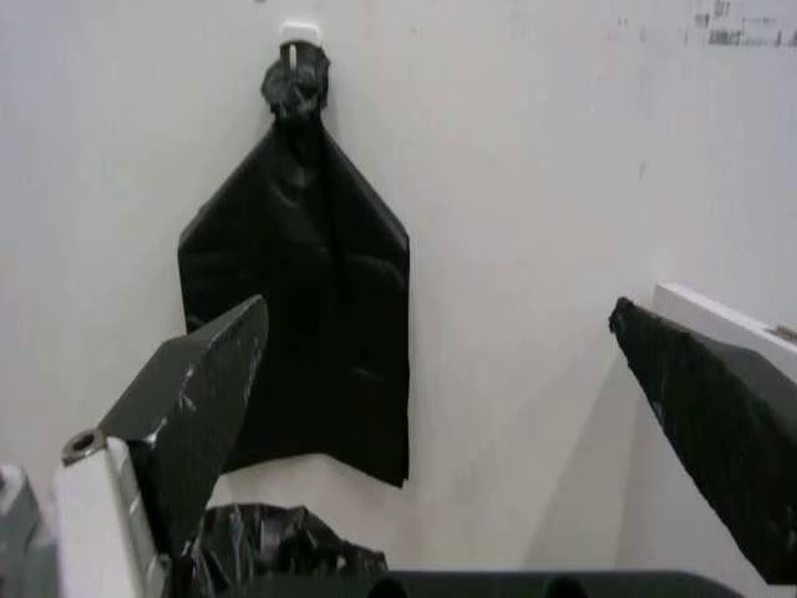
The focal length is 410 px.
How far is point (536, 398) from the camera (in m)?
0.599
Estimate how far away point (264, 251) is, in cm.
52.0
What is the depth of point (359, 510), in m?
0.634
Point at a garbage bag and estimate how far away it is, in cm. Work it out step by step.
Position in the image: (297, 231)
Opposite edges: (179, 264), (409, 264)
Apparent size = 409 - 179 = 230 px
Physical size ~ 28.9 cm
Depth = focal length * physical size / apparent size = 410 * 28.9 / 230 = 51.5 cm
